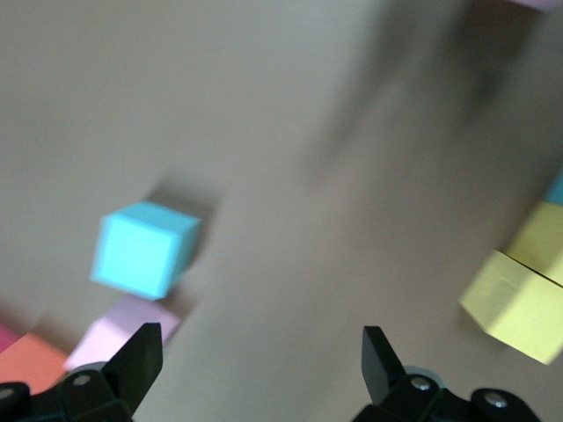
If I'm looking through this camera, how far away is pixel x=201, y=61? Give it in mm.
300mm

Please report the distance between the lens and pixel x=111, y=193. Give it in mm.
332mm

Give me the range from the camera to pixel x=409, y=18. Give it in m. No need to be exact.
0.28m

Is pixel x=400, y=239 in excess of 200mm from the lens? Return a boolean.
true

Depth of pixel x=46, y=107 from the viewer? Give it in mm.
315mm

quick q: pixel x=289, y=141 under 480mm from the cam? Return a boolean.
true

